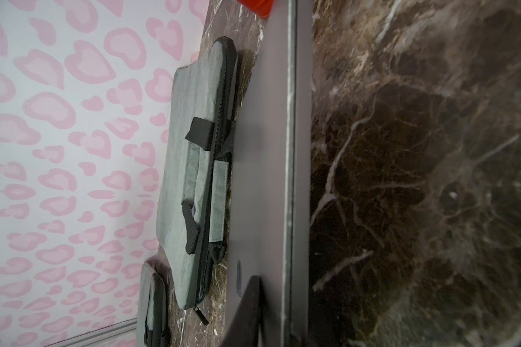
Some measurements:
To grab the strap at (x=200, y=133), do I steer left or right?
Going by the photo, left.

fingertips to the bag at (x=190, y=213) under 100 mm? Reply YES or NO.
NO.

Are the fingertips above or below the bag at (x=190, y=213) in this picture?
In the picture, the fingertips are below the bag at (x=190, y=213).

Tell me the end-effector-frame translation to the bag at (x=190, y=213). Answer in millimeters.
Move the gripper 133 mm left, 94 mm down and 178 mm forward.

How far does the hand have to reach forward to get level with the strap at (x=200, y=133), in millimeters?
Around 205 mm forward.

